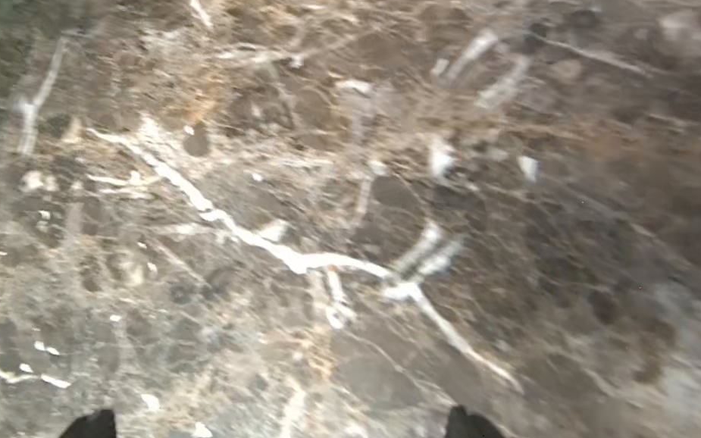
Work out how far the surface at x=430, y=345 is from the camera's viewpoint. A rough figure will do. 20 centimetres.
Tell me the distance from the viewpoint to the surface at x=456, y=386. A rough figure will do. 20 centimetres.
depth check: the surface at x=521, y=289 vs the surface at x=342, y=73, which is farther The surface at x=342, y=73.
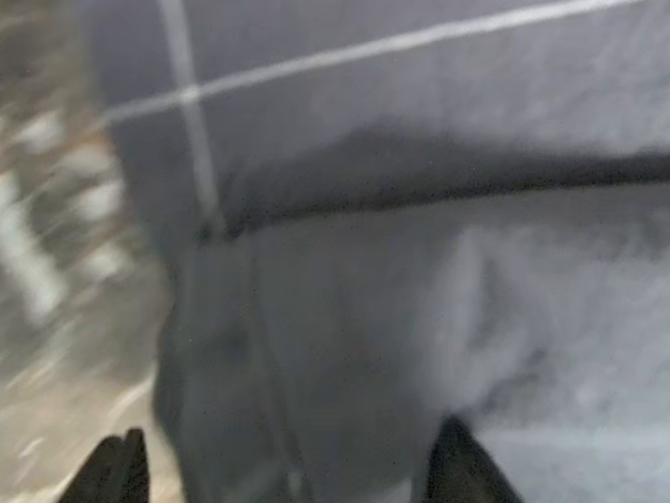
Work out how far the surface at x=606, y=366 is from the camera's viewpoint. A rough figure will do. 9 centimetres.
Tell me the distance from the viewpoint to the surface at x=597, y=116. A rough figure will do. 8 centimetres.
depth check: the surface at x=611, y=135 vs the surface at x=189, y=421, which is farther The surface at x=189, y=421.
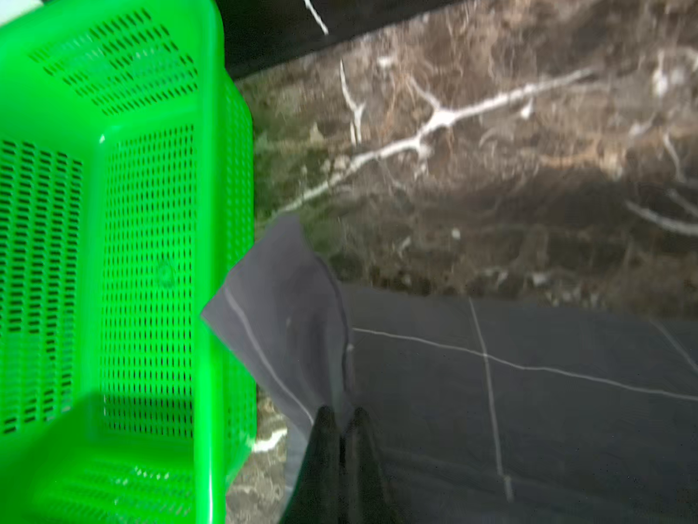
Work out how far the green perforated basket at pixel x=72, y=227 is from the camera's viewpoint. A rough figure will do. 30 centimetres.
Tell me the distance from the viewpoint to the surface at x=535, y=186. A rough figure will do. 20 centimetres.
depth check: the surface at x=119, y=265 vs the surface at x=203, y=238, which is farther The surface at x=119, y=265.
